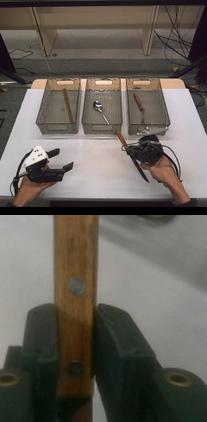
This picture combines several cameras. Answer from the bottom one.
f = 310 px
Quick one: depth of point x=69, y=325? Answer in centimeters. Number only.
8.9
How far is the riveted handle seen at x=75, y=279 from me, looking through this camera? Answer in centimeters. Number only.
8.8
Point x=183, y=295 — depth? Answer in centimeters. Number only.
17.4
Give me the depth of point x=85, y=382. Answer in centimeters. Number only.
9.1
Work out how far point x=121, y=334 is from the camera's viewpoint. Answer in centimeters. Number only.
8.2
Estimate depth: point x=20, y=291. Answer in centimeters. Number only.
18.3
